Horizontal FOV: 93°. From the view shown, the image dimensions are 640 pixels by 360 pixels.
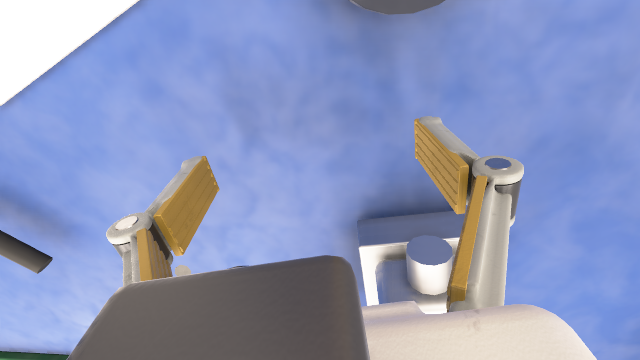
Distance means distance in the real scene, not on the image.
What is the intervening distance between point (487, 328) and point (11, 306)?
1.646 feet

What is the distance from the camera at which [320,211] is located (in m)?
0.255

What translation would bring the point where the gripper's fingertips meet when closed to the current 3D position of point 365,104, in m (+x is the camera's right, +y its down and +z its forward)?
(0.036, -0.042, 0.037)

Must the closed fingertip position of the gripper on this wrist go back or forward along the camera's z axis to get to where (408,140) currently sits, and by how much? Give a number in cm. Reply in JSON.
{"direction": "forward", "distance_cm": 4.7}

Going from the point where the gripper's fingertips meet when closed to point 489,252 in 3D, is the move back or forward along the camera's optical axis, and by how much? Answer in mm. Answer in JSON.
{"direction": "back", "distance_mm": 85}

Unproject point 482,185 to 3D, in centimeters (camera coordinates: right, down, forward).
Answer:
(5.7, 0.2, 10.6)

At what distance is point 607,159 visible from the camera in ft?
0.709

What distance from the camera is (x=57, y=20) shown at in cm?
19.3

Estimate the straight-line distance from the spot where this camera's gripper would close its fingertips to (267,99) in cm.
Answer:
6.9

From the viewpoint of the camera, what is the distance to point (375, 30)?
187mm

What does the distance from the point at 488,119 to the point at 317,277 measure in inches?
8.51

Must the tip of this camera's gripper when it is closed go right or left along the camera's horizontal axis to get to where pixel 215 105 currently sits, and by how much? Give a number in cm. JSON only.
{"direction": "left", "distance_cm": 7.0}

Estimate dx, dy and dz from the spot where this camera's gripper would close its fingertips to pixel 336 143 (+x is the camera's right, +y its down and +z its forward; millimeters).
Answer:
(17, -17, 52)

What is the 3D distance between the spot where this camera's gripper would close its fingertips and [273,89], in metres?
0.069

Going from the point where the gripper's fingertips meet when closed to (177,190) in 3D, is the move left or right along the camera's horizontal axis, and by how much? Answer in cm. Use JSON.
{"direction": "left", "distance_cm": 6.3}

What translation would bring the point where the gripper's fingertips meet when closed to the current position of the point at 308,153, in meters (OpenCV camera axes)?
(-0.004, -0.010, 0.058)

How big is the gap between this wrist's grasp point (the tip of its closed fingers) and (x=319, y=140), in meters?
0.055

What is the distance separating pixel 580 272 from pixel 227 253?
1.043ft

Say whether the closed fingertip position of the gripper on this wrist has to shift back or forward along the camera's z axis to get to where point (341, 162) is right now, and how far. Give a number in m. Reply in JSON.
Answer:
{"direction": "forward", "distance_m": 0.059}

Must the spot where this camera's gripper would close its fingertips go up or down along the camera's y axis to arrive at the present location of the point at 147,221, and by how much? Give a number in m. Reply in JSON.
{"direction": "down", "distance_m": 0.027}
